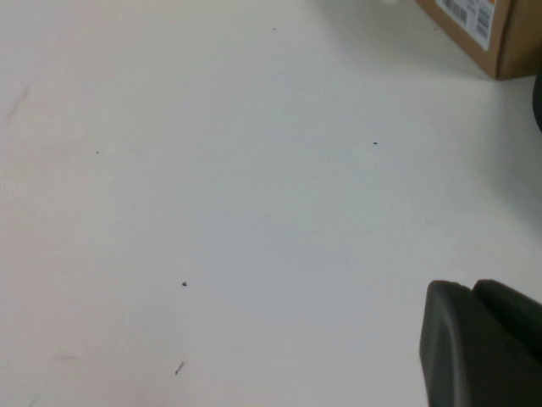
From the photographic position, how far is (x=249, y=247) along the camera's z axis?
303 millimetres

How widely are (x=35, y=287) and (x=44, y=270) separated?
12 millimetres

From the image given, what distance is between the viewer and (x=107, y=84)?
46.6 centimetres

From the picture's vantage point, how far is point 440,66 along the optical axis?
0.419m

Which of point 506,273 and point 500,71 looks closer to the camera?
point 506,273

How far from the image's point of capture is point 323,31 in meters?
0.488

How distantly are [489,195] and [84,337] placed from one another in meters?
0.245

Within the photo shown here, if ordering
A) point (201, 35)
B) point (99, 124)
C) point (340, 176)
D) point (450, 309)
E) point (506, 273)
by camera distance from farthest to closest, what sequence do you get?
1. point (201, 35)
2. point (99, 124)
3. point (340, 176)
4. point (506, 273)
5. point (450, 309)

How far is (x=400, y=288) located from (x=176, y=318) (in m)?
0.120

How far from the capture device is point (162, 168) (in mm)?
368

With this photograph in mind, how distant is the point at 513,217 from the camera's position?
11.57 inches

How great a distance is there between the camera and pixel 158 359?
25.8 cm

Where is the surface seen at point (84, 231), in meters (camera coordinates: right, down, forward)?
(-0.118, 0.013, 0.331)

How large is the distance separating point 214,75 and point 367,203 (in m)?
0.208

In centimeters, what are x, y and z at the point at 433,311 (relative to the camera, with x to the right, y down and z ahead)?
(3.4, 2.1, 10.6)

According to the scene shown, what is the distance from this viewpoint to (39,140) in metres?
0.414

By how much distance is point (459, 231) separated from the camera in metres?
0.292

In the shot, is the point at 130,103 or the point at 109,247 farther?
the point at 130,103

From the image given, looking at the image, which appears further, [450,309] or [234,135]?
[234,135]

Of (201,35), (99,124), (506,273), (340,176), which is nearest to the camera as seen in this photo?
(506,273)

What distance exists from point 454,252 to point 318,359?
0.098 meters

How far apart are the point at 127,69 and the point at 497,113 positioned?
321 millimetres

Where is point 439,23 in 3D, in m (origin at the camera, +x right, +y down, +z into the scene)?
(0.156, -0.169, 0.467)
